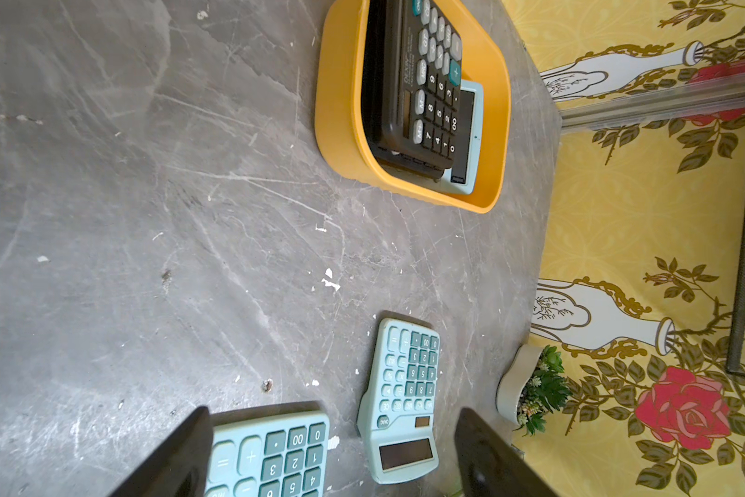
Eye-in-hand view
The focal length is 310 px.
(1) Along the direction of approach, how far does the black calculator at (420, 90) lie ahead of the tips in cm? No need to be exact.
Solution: 21 cm forward.
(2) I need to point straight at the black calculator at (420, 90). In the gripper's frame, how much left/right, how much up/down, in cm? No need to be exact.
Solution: Move the gripper 7 cm right and 8 cm up.
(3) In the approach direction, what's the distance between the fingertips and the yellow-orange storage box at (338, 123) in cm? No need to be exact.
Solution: Around 17 cm forward.
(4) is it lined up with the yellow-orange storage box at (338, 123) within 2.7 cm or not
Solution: No.
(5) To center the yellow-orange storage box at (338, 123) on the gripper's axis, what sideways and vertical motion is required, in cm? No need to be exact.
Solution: It's 1 cm right and 6 cm up.
